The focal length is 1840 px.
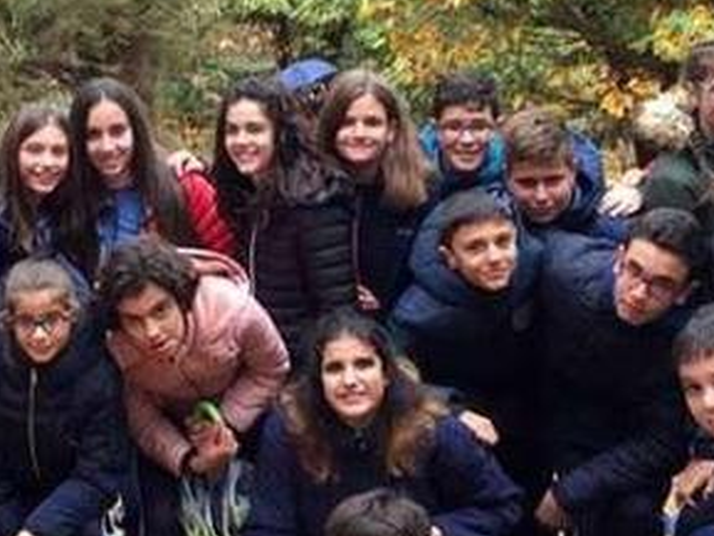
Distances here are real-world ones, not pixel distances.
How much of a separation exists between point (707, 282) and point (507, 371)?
63cm

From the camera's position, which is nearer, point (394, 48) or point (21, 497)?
point (21, 497)

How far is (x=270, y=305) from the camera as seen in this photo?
5576 millimetres

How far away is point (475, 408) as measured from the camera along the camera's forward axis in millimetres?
5393

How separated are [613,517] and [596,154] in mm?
1227

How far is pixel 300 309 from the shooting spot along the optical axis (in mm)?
5566

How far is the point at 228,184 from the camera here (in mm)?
5612

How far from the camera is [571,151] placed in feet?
17.8

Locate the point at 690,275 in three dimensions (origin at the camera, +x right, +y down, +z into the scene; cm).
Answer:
(86, 2, 500)

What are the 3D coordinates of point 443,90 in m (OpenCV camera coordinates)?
(0.26, -0.54, 5.72)

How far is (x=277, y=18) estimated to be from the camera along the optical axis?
24.1 metres

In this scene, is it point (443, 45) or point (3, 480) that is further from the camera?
point (443, 45)

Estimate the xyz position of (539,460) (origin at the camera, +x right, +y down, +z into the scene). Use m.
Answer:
(0.52, 0.56, 5.46)

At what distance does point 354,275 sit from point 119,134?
816 mm

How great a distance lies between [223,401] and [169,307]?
0.49 metres

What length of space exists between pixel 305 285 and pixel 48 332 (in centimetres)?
98

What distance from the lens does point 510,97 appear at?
15.1 metres

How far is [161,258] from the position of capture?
4.82 metres

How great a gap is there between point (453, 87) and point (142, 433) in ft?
4.70

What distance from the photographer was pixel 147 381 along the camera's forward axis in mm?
5188
